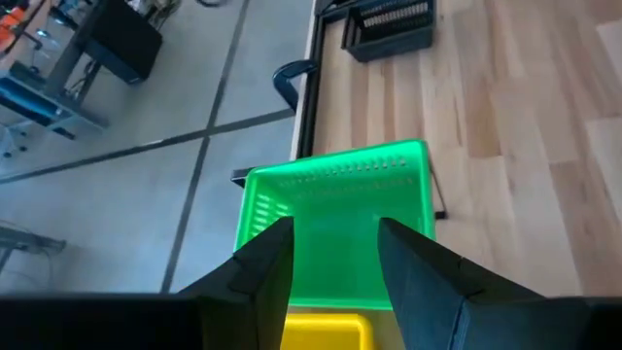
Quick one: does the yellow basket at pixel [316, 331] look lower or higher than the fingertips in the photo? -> Lower.
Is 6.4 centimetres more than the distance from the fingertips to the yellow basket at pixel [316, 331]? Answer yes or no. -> No.
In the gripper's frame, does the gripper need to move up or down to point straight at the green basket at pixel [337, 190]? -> down
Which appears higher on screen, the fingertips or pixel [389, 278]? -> The fingertips.
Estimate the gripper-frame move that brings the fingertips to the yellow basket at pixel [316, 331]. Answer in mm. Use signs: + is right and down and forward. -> -8, 131, 84
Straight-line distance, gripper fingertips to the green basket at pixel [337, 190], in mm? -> 181
